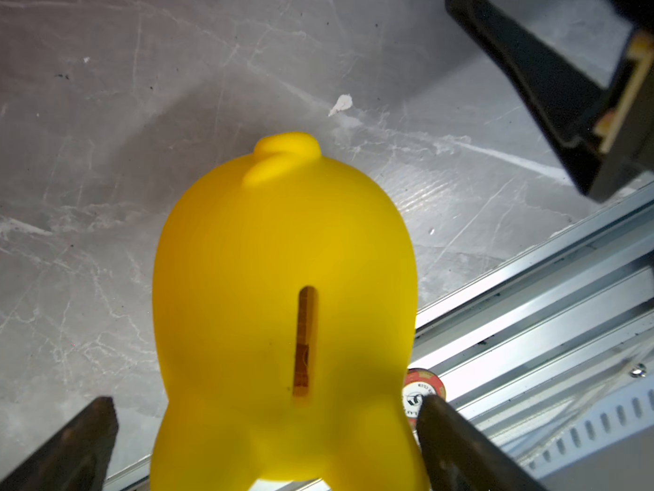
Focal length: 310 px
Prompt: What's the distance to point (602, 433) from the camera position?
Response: approx. 10 inches

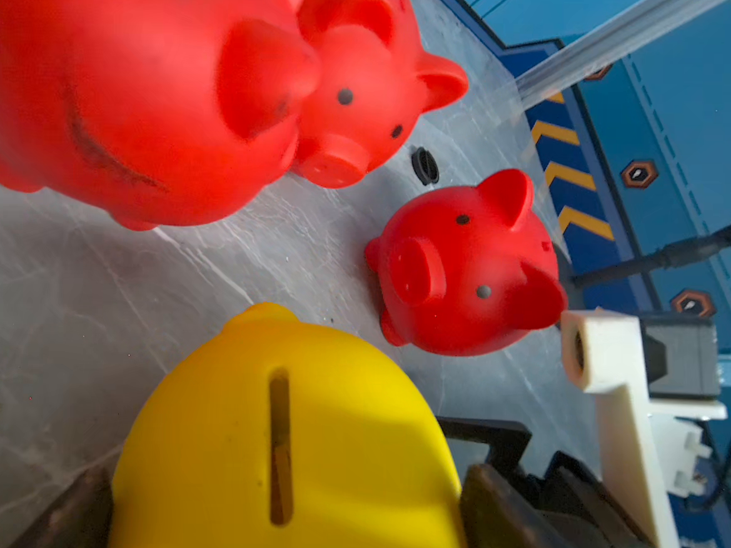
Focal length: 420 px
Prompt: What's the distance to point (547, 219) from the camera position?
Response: approx. 27 inches

